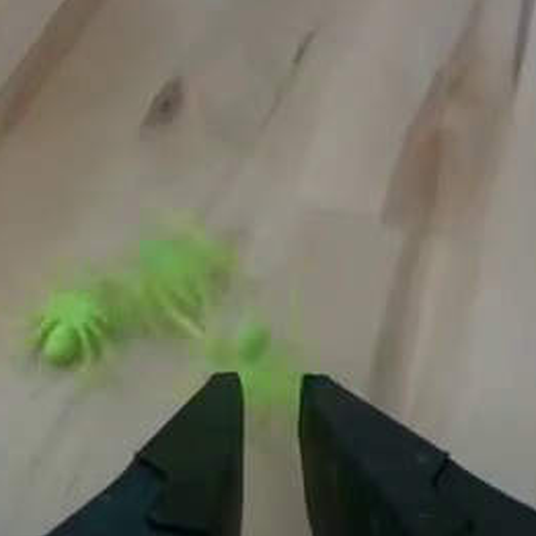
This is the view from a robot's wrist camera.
Input: What's the depth to the lime-green spider @ (70, 323)? I need it in cm. Number only.
Output: 13
